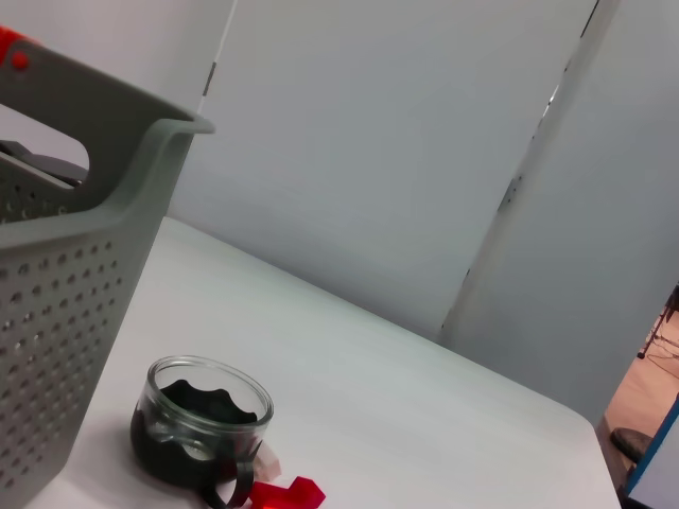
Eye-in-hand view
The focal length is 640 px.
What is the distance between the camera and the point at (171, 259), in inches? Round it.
28 inches.

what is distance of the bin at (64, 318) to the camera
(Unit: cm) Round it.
25 centimeters.

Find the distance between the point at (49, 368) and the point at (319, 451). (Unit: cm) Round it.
24 centimeters.

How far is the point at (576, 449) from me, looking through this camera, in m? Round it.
0.65 meters.

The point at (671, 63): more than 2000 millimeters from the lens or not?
No.

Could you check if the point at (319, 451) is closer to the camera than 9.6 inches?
No.

